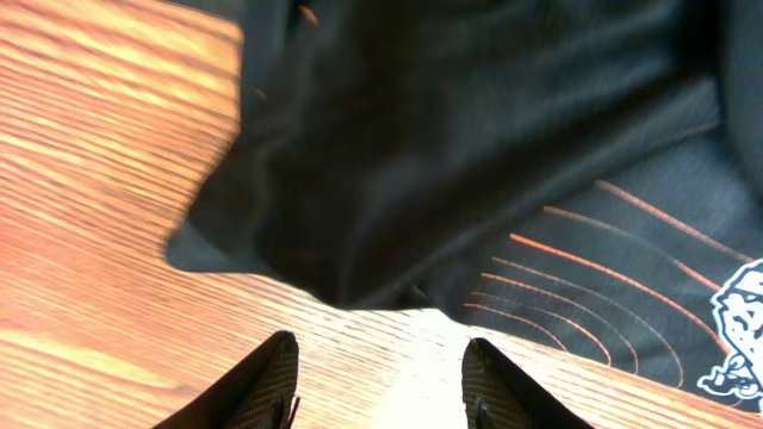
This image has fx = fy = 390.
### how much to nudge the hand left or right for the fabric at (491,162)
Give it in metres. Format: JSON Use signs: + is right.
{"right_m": 0.031}

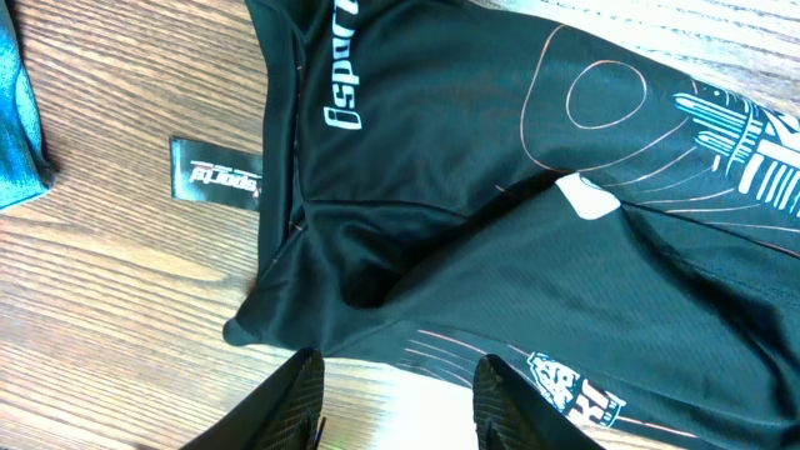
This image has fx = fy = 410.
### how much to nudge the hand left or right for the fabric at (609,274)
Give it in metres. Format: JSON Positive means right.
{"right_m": 0.089}

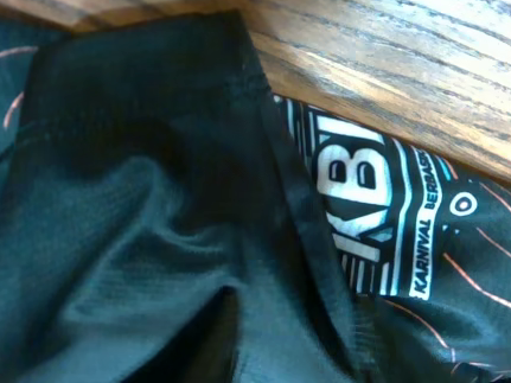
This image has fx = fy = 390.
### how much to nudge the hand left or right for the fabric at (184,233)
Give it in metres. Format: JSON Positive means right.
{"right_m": -0.031}

